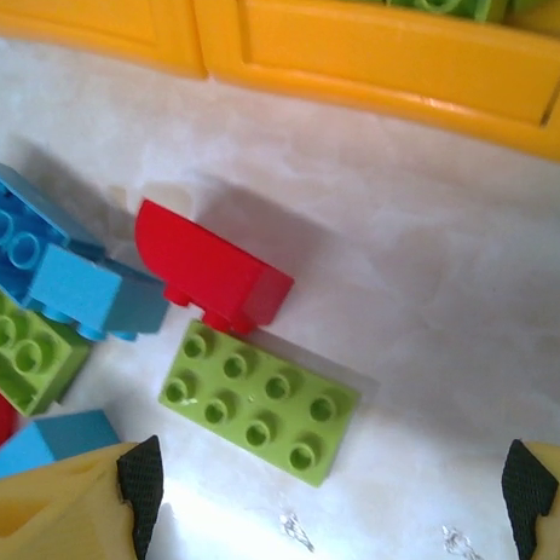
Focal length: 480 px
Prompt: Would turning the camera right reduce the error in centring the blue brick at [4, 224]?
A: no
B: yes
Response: A

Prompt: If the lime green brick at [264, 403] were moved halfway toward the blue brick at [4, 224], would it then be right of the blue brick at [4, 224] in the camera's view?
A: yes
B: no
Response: A

